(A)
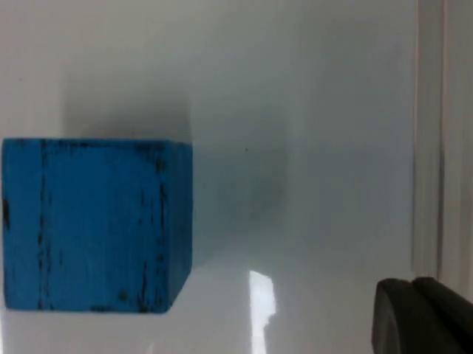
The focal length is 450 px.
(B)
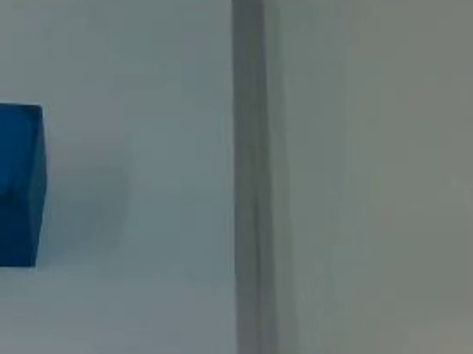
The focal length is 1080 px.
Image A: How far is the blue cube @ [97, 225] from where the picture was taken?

139 mm

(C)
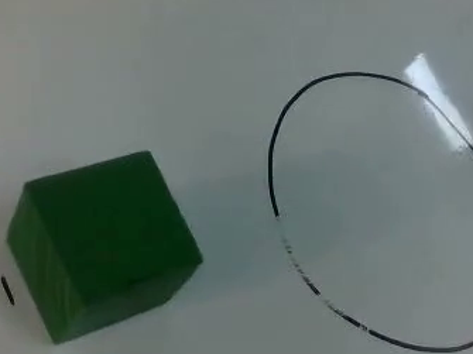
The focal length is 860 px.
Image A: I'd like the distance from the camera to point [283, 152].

185 mm

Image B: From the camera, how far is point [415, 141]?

527 mm

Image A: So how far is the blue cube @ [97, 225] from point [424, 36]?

143 mm

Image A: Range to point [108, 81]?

190 mm

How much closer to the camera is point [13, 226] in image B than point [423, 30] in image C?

76 mm

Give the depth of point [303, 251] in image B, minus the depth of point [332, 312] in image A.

293 mm

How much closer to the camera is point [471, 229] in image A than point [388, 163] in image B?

332 mm

